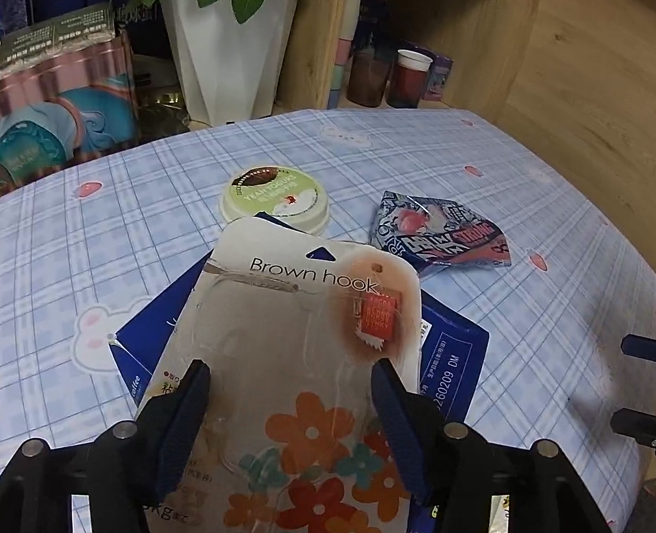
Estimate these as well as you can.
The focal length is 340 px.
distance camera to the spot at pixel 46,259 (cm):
19.0
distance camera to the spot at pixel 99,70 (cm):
23.5
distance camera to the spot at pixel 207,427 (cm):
10.8
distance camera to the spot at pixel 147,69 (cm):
45.2
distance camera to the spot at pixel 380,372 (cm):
11.3
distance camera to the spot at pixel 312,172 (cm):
32.0
